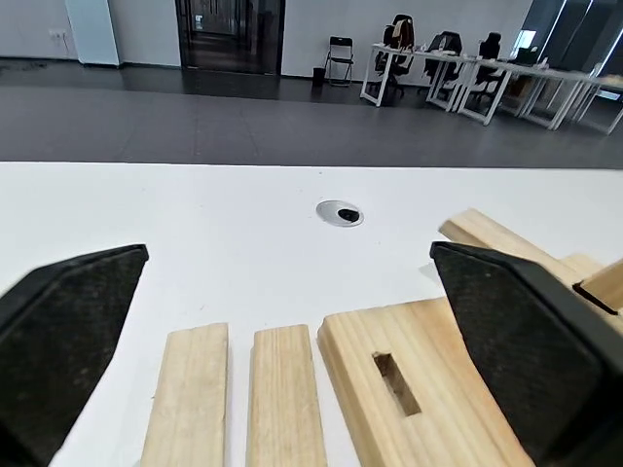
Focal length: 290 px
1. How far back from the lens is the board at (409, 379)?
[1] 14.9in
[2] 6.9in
[2]
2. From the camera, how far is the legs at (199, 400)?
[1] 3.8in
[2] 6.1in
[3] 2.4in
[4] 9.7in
[2]
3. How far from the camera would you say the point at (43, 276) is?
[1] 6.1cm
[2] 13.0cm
[1]
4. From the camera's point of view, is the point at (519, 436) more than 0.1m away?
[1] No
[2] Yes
[1]
